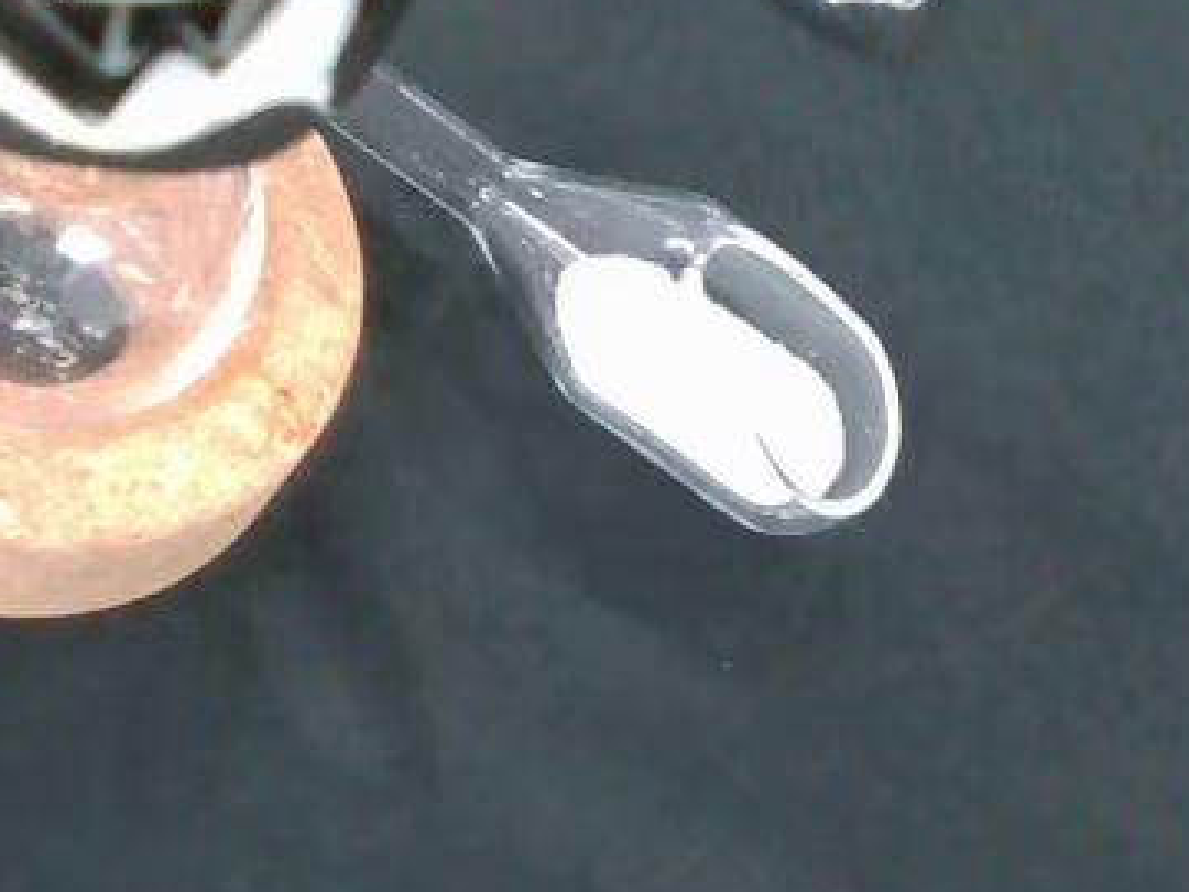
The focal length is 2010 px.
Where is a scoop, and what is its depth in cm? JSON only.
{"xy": [685, 332], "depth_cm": 29.3}
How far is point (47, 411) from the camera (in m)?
0.235
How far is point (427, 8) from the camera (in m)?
0.306
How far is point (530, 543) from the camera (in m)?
0.289
